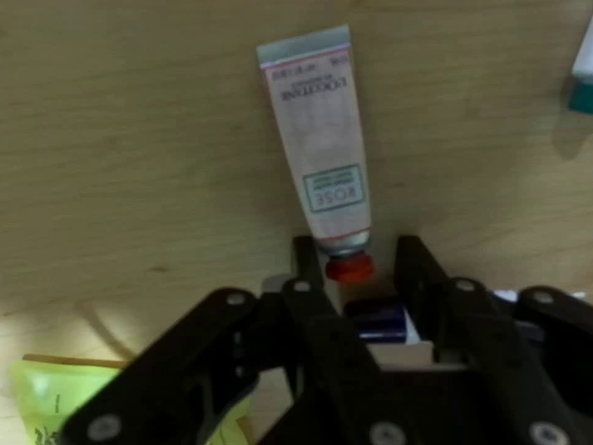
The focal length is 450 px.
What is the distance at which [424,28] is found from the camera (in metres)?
0.147

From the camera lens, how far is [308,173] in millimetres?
154

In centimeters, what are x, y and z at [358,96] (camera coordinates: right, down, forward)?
(2.1, -4.3, 15.4)

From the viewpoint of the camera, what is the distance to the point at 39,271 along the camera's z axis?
172 millimetres

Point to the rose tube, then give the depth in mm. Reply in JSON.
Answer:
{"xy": [319, 136], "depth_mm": 150}

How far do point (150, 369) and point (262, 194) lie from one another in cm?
8.5

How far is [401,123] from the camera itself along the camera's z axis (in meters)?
0.159

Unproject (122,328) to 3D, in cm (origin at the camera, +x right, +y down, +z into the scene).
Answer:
(-7.2, 4.4, 18.4)

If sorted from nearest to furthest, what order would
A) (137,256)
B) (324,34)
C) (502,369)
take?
1. (502,369)
2. (324,34)
3. (137,256)

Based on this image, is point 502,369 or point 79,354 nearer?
point 502,369

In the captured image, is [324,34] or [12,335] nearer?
[324,34]

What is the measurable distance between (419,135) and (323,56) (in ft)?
0.145

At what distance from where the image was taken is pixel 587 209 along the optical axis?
174 millimetres

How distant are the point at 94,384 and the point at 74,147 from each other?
3.80 inches

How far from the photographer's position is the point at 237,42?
146 millimetres

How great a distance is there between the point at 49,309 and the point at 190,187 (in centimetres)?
7.9

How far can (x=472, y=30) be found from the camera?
0.487 feet

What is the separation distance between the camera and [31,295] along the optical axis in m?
0.176
